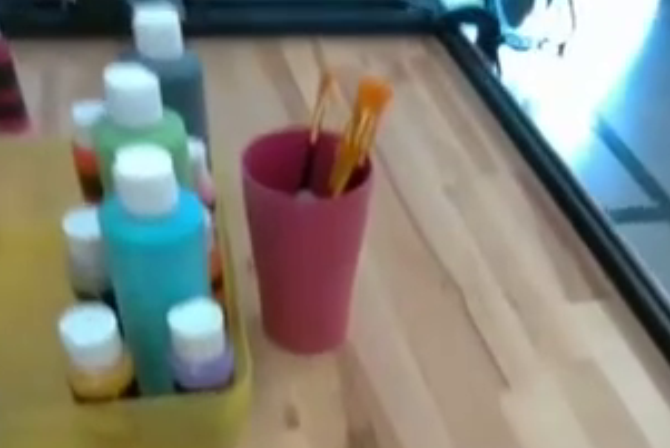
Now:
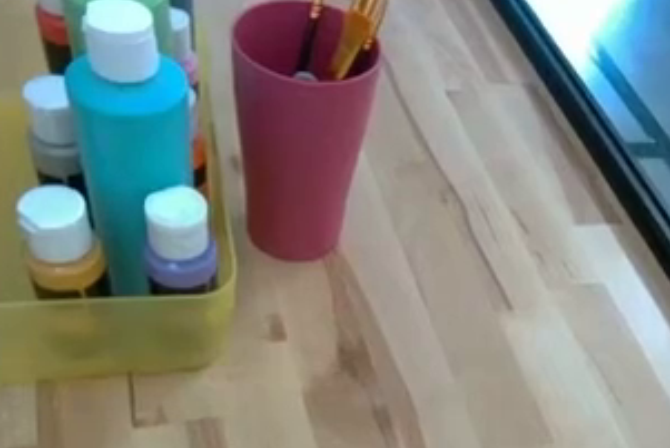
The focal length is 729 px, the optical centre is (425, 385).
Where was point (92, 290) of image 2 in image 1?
[123, 394]
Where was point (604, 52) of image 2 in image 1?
[605, 123]
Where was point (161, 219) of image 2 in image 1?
[183, 328]
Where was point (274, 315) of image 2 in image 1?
[288, 405]
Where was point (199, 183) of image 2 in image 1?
[216, 290]
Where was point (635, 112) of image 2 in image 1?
[637, 178]
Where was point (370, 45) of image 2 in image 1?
[363, 163]
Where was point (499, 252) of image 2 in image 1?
[496, 334]
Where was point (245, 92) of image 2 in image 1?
[255, 211]
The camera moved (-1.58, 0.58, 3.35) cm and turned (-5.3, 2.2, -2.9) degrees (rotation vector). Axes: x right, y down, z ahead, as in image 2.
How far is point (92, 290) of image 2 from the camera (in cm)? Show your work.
Match in image 1: (123, 394)
Lens distortion: small
Corrected for the turn = (123, 394) rotated by (5.3, -2.2, 2.9) degrees = (90, 310)
Parallax in y = 310 − 290 = 20 px
Pixels from centre = 310 − 385 = -75 px
Depth = (focal length × move down − pixels from centre × move ahead) ÷ parallax = (729 × 0.58 − (-75) × 3.35) ÷ 20 = (422.82 − (-251.25)) ÷ 20 = 674.07 ÷ 20 = 33.7 cm
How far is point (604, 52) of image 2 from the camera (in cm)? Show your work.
Match in image 1: (605, 123)
Lens distortion: small
Corrected for the turn = (605, 123) rotated by (5.3, -2.2, 2.9) degrees = (597, 56)
Parallax in x = 597 − 604 = -7 px, too small to triangulate
Depth ≈ 239.4 cm
